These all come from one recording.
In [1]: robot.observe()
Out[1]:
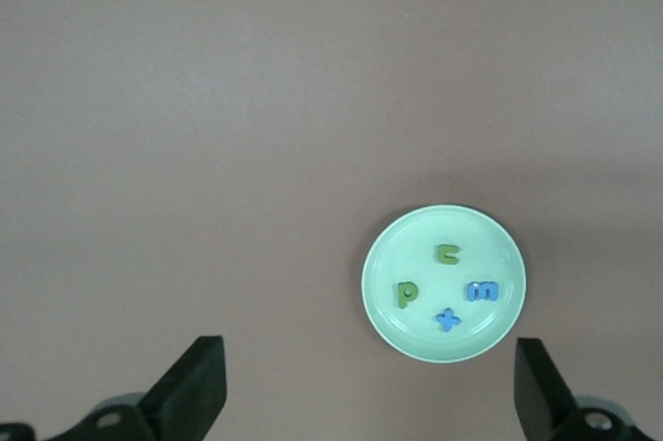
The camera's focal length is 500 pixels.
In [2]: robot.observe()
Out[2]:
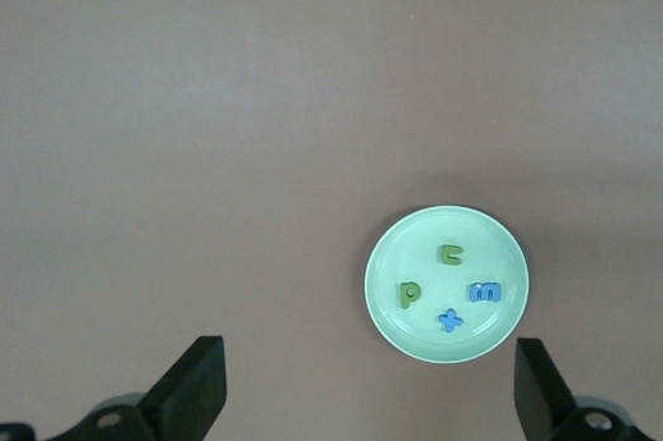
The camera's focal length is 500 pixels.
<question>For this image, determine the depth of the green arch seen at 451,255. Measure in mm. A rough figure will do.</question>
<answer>615</answer>
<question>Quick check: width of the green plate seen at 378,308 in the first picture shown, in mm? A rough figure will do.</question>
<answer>202</answer>
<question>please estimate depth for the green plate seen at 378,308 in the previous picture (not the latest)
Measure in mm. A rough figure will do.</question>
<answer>615</answer>
